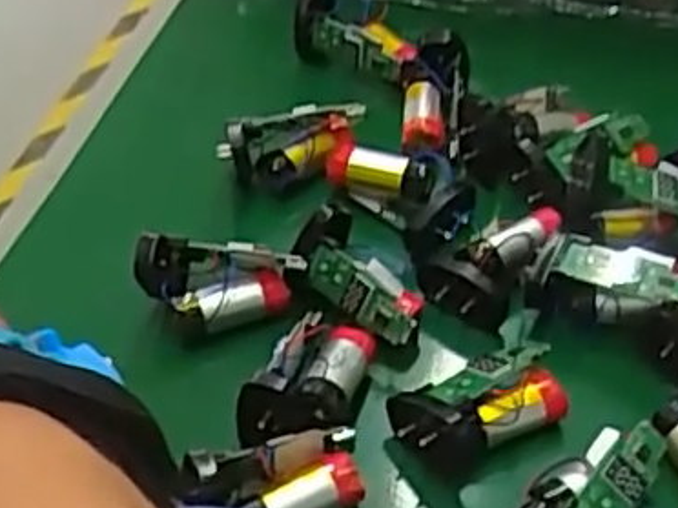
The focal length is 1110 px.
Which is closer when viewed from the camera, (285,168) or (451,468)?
(451,468)

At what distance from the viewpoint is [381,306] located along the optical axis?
13.60 inches

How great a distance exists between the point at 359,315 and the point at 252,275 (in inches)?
1.56

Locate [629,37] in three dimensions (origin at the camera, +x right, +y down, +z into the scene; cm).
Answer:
(13.0, -9.7, 49.3)

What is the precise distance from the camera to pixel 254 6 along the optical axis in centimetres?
51.1

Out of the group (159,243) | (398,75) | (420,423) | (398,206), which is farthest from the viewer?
(398,75)

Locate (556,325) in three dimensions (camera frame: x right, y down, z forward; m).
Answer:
(0.072, 0.024, 0.366)

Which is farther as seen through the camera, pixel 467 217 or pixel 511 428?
pixel 467 217

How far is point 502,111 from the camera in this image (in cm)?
41.3

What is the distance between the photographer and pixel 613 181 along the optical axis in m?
0.370

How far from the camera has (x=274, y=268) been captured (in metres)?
0.360

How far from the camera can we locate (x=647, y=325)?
13.71 inches

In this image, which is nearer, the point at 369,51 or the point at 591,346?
the point at 591,346

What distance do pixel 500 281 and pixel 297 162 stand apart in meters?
0.094

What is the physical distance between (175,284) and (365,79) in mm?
141

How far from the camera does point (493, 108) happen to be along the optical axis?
0.406 meters

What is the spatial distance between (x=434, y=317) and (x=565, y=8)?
0.597 ft

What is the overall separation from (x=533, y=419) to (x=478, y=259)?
0.198 feet

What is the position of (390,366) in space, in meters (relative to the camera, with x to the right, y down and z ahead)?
(0.017, 0.036, 0.356)

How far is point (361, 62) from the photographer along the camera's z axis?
17.64 inches

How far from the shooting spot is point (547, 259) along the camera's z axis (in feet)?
1.167

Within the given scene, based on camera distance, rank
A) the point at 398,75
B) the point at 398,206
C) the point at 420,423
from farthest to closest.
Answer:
the point at 398,75
the point at 398,206
the point at 420,423

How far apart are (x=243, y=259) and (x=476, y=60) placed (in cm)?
20.7
